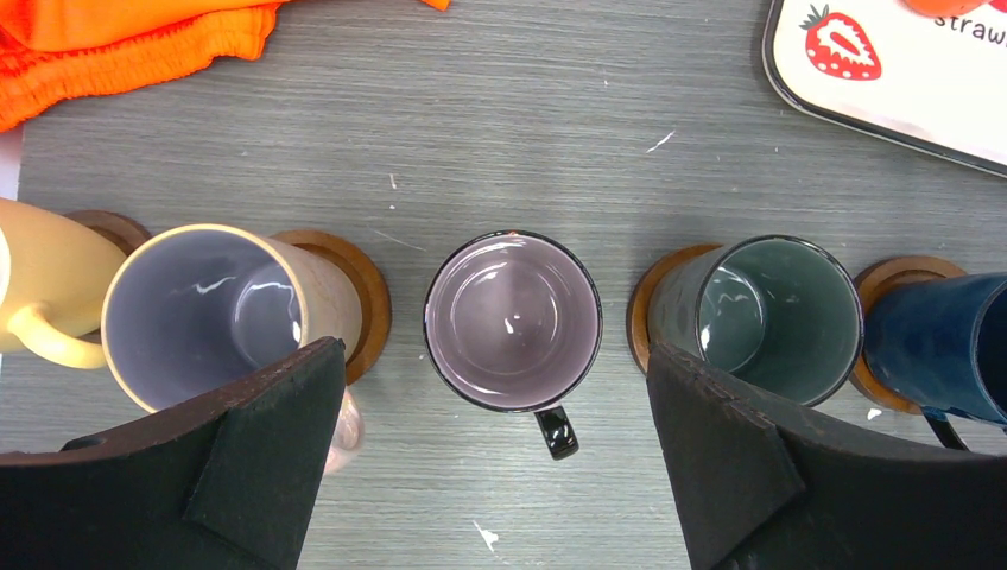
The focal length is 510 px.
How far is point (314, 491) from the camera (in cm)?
12.7
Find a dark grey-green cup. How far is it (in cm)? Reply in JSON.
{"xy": [753, 305], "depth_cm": 34.5}
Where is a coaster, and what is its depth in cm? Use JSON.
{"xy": [347, 252], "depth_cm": 33.0}
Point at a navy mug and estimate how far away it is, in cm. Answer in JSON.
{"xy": [935, 333], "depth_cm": 29.3}
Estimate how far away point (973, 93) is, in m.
0.37
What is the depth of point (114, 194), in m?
0.33
